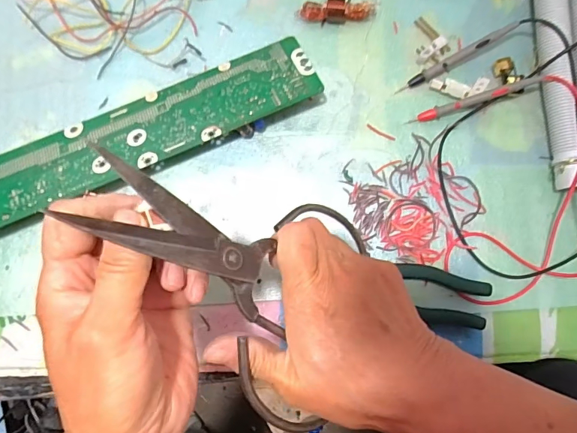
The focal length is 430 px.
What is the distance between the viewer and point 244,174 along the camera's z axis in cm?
45.1

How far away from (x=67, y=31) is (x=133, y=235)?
0.388 m

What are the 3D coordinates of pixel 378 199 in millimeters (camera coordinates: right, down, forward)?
(94, -17, 440)

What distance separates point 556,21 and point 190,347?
46.1cm

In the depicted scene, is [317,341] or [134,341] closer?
[134,341]

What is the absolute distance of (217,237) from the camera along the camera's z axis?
0.227 meters

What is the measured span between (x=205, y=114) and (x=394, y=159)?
0.652ft

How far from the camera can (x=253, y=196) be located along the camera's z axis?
1.472 feet

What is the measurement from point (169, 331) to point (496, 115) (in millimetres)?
397

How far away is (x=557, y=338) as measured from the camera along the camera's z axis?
1.390 feet

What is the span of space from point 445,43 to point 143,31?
32.6 cm

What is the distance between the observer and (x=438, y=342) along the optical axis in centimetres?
24.2

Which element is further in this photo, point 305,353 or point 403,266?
point 403,266

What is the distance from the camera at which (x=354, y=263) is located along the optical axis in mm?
254

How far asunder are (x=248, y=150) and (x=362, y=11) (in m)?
0.193

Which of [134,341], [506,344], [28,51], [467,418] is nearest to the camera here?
[134,341]

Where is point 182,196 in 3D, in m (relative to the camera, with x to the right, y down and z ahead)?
(-0.108, -0.021, 0.444)

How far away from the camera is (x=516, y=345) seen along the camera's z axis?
0.425 m

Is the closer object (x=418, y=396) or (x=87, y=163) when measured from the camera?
(x=418, y=396)

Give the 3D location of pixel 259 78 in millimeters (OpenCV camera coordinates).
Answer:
(-29, -142, 443)

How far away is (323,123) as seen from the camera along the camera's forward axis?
17.83 inches

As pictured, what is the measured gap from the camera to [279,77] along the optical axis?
0.438 metres

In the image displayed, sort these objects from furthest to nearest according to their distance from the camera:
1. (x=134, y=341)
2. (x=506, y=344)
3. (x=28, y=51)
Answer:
1. (x=28, y=51)
2. (x=506, y=344)
3. (x=134, y=341)
